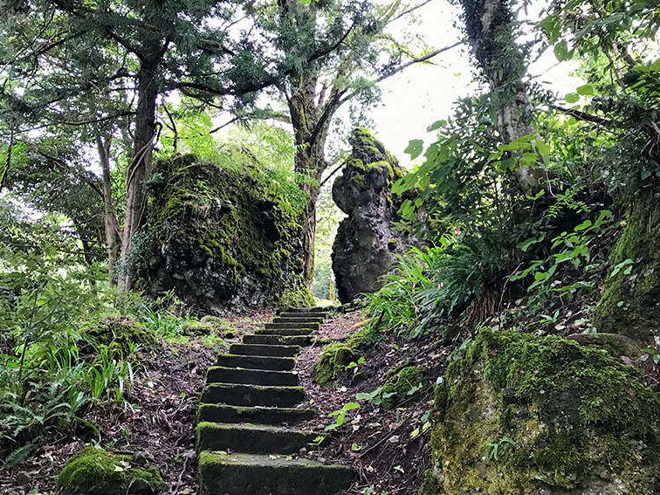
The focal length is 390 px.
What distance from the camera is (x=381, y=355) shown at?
3.90m

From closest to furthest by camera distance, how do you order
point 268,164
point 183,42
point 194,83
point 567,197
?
point 567,197
point 183,42
point 194,83
point 268,164

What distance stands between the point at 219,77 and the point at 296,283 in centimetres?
532

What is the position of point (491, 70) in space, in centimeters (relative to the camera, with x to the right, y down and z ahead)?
(117, -128, 285)

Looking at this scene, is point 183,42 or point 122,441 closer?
point 122,441

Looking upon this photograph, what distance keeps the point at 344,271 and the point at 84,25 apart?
660cm

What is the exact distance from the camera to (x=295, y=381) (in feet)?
14.3

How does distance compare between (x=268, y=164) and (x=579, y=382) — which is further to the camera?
(x=268, y=164)

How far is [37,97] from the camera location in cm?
672

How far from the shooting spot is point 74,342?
362 cm

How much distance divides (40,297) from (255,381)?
228 cm

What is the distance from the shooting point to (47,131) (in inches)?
366

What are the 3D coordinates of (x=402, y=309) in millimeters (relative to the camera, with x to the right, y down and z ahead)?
(770, 656, 4154)

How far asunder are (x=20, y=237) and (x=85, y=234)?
170 inches

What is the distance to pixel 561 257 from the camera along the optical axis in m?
2.44

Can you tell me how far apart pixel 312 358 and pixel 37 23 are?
822 centimetres

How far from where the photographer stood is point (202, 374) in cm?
471

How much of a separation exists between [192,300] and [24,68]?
196 inches

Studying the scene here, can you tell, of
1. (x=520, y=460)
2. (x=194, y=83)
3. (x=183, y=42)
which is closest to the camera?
(x=520, y=460)

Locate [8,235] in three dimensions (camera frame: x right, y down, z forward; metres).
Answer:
(-5.51, -0.21, 6.62)

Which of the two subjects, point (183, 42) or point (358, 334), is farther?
point (183, 42)

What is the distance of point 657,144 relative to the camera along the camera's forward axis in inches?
80.4

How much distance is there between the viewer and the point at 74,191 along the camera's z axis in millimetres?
9706
